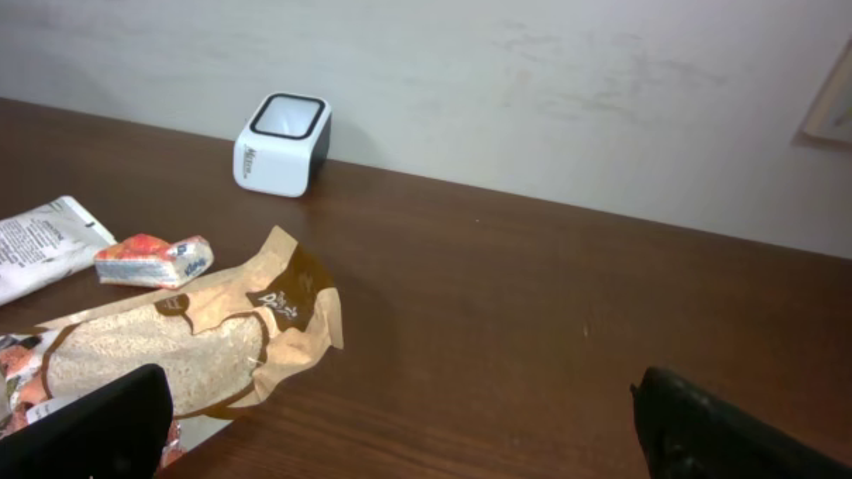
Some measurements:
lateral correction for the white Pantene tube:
Left.
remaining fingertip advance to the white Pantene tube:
231 mm.
